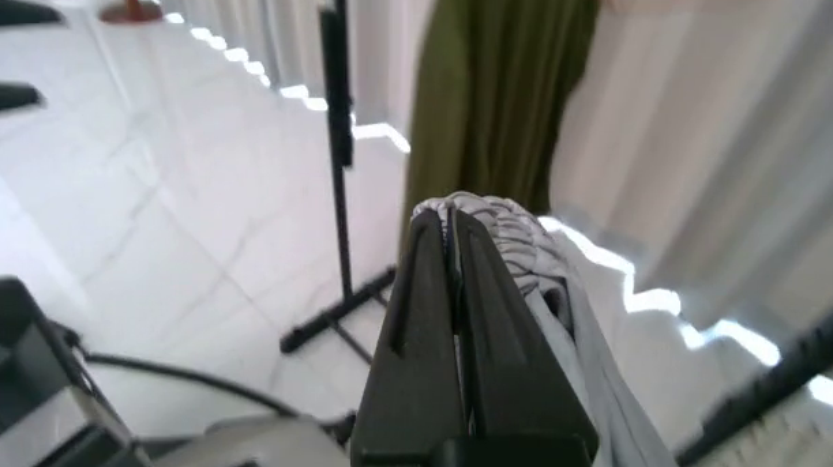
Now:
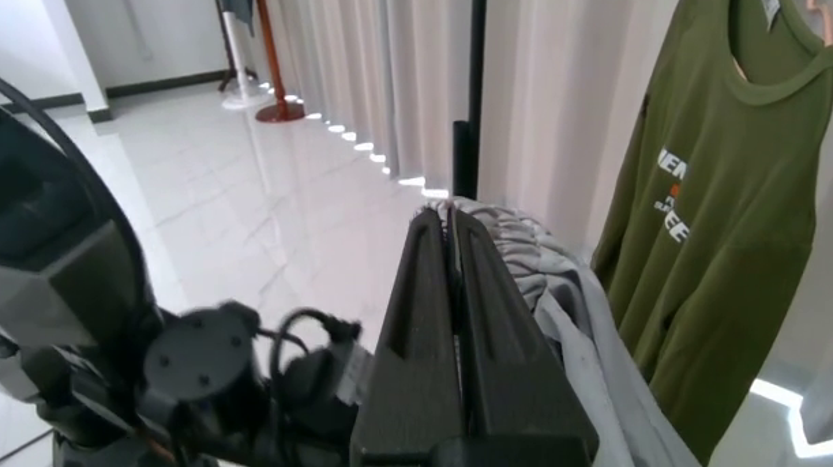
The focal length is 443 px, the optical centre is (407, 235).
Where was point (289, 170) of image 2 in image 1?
[150, 80]
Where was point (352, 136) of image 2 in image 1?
[220, 41]
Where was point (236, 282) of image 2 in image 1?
[99, 207]
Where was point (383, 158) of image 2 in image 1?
[260, 65]
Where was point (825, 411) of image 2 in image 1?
[648, 275]
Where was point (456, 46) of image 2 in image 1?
out of view
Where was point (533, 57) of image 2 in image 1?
out of view
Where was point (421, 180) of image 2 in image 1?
[304, 89]
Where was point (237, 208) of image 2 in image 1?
[91, 125]
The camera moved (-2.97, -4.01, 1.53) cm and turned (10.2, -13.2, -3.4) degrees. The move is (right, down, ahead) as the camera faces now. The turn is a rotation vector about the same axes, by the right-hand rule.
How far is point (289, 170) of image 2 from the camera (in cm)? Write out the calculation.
Same point in image 1: (150, 80)
Lens distortion: small
Corrected for the turn = (150, 80) rotated by (-10.2, 13.2, 3.4) degrees = (286, 164)
Shift in y = 164 - 170 = -6 px, too small to triangulate
Estimated depth: about 233.0 cm
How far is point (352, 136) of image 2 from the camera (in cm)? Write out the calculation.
Same point in image 1: (220, 41)
Lens distortion: small
Corrected for the turn = (220, 41) rotated by (-10.2, 13.2, 3.4) degrees = (347, 131)
Shift in x = 347 - 352 = -5 px, too small to triangulate
Estimated depth: about 263.0 cm
